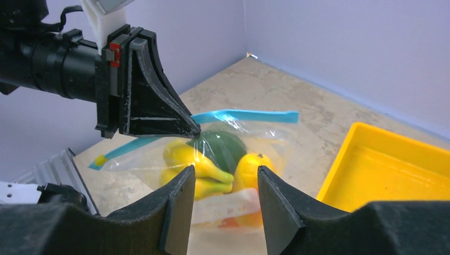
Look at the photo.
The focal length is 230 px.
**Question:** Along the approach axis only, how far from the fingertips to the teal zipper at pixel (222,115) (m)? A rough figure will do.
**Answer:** 0.11

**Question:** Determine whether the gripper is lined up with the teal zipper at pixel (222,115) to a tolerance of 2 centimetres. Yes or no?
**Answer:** No

